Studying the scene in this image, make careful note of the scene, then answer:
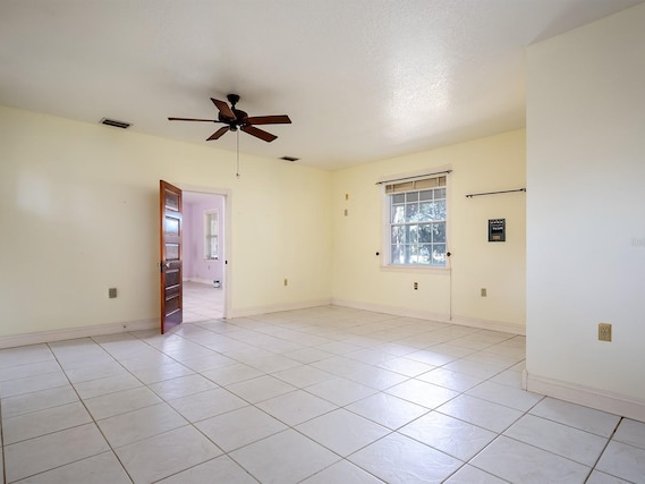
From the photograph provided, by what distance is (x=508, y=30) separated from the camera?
8.56 ft

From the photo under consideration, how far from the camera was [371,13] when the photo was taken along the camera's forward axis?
239 cm

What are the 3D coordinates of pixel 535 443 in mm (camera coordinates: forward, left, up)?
(2095, -1221, -1159)

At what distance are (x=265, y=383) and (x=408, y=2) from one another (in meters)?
2.95

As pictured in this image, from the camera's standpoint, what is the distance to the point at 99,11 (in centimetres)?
234

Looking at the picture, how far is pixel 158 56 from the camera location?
2.88 metres

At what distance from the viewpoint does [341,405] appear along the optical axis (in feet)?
8.39

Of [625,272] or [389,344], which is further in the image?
[389,344]

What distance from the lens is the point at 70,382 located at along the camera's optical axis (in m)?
2.89

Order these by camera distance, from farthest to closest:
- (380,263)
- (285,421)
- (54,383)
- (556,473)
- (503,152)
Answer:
(380,263)
(503,152)
(54,383)
(285,421)
(556,473)

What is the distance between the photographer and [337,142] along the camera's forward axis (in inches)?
207

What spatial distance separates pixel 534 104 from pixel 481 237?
2.60m

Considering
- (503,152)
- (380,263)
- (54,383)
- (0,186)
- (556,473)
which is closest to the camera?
(556,473)

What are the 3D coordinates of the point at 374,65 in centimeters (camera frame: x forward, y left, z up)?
(308, -44, 151)

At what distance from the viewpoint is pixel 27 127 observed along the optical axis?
401 centimetres

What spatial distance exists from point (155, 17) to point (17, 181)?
2.91m

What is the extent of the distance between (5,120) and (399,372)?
4972mm

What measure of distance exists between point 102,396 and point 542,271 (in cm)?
347

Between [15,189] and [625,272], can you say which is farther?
[15,189]

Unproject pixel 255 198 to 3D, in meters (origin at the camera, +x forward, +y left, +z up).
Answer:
(6.09, 1.15, 0.73)

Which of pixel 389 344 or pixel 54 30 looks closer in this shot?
pixel 54 30

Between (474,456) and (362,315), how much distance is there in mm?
4056

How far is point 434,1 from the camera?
229 cm
